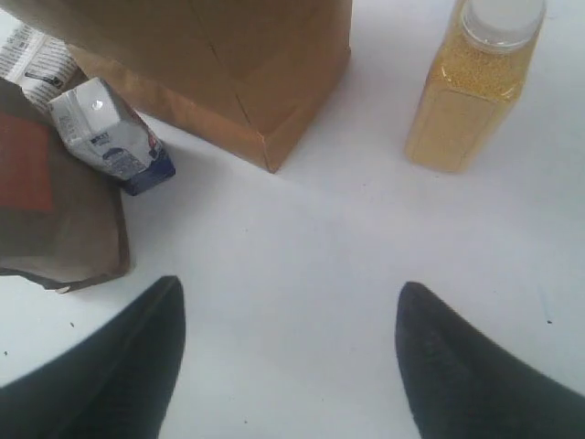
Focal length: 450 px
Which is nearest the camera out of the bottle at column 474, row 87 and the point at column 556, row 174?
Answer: The bottle at column 474, row 87, by the look of it.
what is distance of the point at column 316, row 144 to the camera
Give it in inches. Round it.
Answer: The depth is 16 in.
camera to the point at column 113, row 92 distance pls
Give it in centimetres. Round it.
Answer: Maybe 34 cm.
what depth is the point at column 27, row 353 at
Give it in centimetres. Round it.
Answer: Maybe 38 cm.
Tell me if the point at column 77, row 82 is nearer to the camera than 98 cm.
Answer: yes
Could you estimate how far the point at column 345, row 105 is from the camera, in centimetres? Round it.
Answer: I'd estimate 42 cm.
